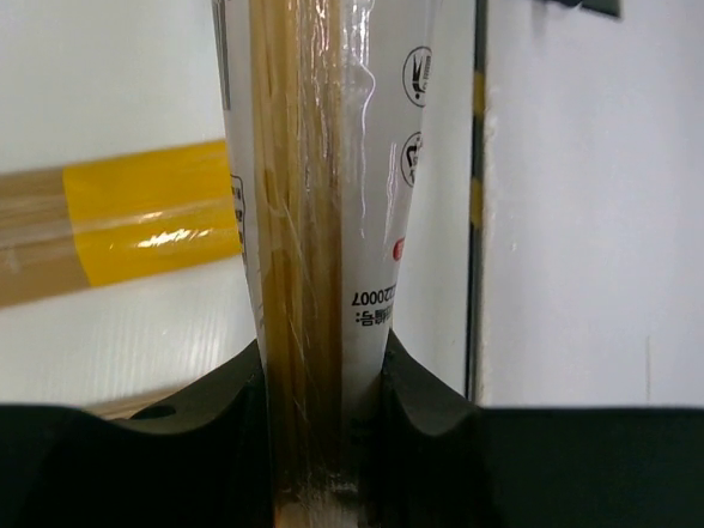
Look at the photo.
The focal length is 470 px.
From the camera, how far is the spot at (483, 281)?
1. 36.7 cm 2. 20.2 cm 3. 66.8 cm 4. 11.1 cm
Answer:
1
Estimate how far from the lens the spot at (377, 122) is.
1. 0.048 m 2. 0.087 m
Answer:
2
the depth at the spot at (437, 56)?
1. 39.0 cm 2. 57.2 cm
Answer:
1
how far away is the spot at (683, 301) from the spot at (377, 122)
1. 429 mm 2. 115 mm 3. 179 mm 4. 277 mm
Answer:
1
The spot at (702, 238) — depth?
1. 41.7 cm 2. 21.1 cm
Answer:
1
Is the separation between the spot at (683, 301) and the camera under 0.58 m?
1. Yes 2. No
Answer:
1
